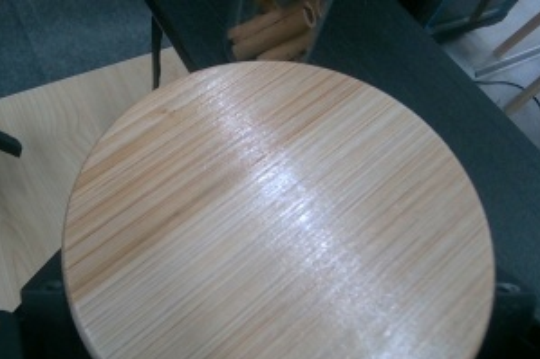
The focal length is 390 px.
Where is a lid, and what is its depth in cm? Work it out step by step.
Pixel: (275, 244)
Opposite edges: (64, 247), (492, 247)
Size in the image = 492 - 64 = 428 px
Actual size: about 7.6 cm
Distance from the camera = focal length * actual size / size in the image = 390 * 7.6 / 428 = 6.9 cm
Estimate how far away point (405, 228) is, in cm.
7.1
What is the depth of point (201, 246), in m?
0.068
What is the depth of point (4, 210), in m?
0.457
